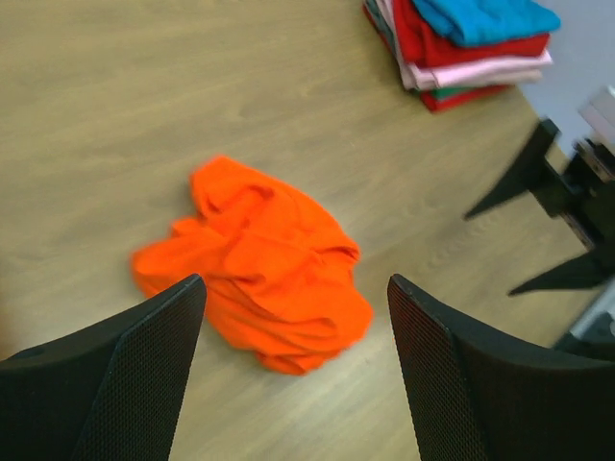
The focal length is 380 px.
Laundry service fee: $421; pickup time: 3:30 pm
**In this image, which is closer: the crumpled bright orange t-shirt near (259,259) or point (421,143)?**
the crumpled bright orange t-shirt near (259,259)

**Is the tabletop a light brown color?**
Yes, the tabletop is light brown.

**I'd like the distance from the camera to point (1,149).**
13.8 inches

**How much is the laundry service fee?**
$421

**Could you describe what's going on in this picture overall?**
A crumpled bright orange cloth lies on a wooden-looking tabletop, with a neat stack of folded fabrics in several colors near the top right. Two dark gripper fingers reach in from the bottom, and another black gripper pokes in from the right side.

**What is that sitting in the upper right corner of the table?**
A stack of folded colorful cloths

